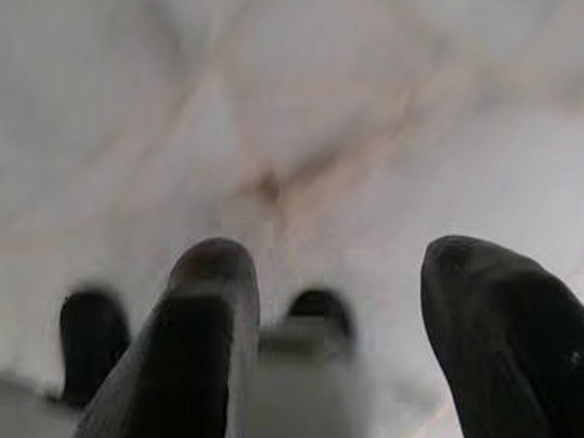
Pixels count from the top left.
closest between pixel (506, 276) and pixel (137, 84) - Pixel (506, 276).
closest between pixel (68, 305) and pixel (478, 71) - Pixel (68, 305).
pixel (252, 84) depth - 0.656 m.
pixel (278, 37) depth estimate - 0.657 m.
